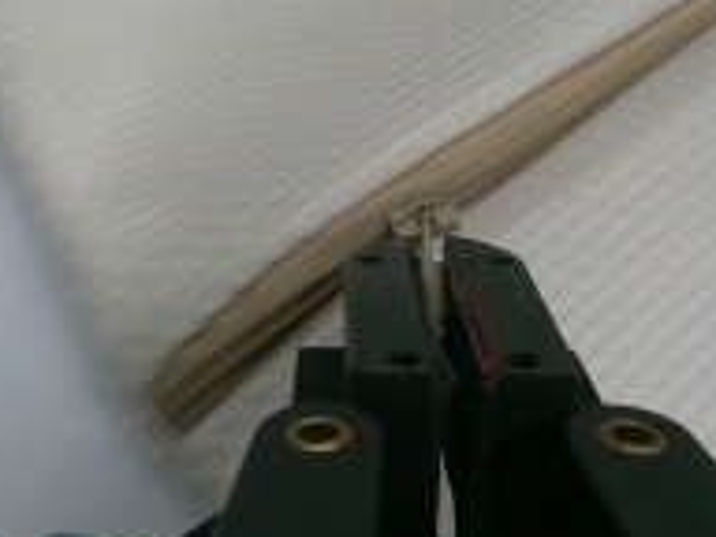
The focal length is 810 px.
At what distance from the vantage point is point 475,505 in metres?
0.076

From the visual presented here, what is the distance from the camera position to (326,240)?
0.113 meters

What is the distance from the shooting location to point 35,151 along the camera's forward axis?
121 mm

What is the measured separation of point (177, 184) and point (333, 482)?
0.226 ft

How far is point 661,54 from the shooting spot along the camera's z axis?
17.3 cm

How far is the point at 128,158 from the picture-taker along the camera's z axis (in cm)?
12.3

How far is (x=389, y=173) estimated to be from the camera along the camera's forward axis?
0.128 meters

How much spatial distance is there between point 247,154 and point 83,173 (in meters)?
0.025

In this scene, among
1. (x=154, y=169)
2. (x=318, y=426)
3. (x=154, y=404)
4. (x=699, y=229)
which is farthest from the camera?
(x=699, y=229)

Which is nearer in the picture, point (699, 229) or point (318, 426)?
point (318, 426)

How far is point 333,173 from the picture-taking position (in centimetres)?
12.6

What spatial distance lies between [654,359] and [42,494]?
3.45 inches

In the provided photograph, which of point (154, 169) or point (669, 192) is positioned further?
point (669, 192)

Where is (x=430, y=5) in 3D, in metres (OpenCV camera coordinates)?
(0.015, -0.055, 0.169)

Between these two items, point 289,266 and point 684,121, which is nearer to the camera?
point 289,266

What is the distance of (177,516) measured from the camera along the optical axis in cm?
9.5

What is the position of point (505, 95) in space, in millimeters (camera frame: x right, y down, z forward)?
(28, -33, 152)

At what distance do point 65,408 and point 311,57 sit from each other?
0.084m

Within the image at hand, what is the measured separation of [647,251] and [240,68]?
0.256ft

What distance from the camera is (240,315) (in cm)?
10.4

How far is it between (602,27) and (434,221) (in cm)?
8.2

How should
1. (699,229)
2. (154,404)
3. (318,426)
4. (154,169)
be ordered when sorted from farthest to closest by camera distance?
(699,229) → (154,169) → (154,404) → (318,426)

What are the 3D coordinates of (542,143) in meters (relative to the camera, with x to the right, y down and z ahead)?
(0.034, -0.023, 0.148)
